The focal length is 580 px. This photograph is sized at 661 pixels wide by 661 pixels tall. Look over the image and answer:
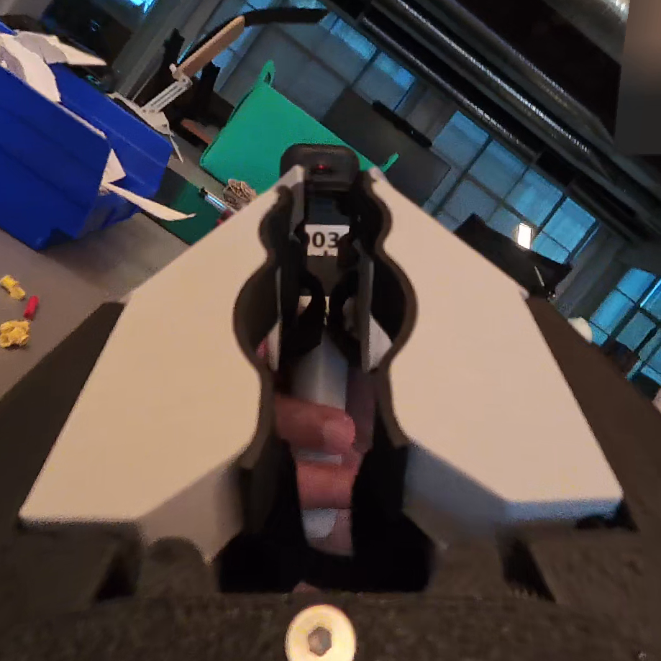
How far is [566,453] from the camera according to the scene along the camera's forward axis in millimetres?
73

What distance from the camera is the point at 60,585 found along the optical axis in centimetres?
6.2

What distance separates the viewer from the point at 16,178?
0.41 m

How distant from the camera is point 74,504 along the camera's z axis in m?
0.07

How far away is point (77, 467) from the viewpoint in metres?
0.07

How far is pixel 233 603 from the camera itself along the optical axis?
57 millimetres
